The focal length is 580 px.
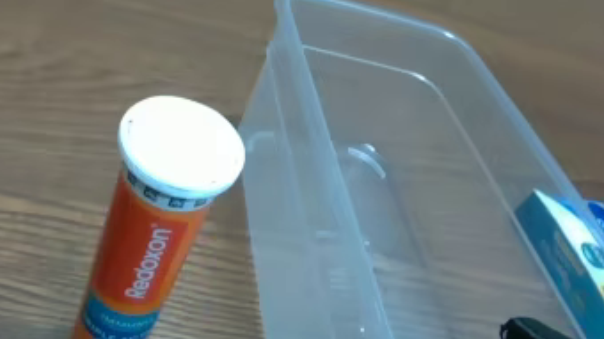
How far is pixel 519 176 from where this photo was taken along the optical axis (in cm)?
31.3

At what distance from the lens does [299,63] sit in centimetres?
27.1

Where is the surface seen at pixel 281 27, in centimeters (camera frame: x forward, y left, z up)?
(29.9, 1.1, 7.4)

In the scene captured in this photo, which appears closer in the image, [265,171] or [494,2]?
[265,171]

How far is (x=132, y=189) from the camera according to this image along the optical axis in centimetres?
14.5

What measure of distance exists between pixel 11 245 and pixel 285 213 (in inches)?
5.06

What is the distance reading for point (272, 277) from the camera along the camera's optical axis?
0.283 m

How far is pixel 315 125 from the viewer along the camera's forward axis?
242 mm

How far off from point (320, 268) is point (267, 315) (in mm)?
68

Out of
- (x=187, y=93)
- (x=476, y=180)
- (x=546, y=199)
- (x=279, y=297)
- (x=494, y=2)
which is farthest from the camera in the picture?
(x=494, y=2)

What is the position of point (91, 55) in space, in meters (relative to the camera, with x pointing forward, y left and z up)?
(0.374, 0.143, 0.077)

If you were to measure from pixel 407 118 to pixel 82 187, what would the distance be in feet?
0.716

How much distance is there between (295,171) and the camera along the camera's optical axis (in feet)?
0.870

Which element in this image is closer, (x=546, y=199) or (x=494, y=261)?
(x=546, y=199)

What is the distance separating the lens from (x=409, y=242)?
14.71 inches

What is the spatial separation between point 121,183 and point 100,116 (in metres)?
0.207

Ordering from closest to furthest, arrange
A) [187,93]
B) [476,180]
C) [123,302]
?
1. [123,302]
2. [476,180]
3. [187,93]

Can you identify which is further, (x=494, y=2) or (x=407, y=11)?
(x=494, y=2)

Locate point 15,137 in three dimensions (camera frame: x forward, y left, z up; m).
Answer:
(0.297, 0.157, 0.017)

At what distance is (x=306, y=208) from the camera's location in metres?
0.248

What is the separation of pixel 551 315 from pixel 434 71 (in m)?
0.158

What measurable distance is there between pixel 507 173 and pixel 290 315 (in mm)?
144

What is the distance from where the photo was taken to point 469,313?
1.150 feet
